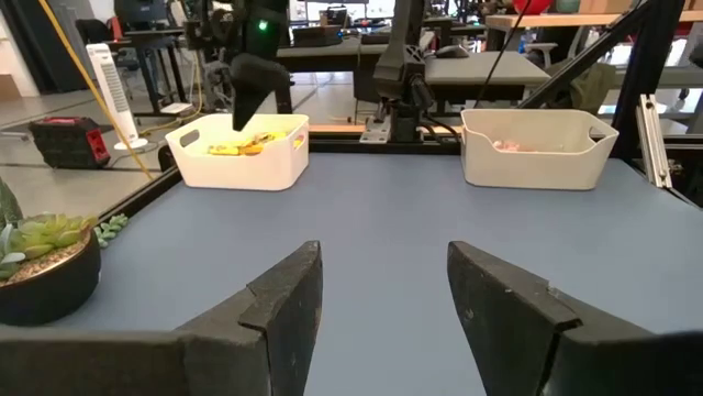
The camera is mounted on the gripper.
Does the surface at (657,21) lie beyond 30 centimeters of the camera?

yep

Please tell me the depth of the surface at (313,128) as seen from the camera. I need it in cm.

Around 76.5 centimeters.

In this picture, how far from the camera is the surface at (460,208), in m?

0.462 meters, roughly.

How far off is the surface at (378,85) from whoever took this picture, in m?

The surface at (378,85) sits about 0.612 meters away.

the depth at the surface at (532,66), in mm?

That's 1018 millimeters.

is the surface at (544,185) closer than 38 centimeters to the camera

nope

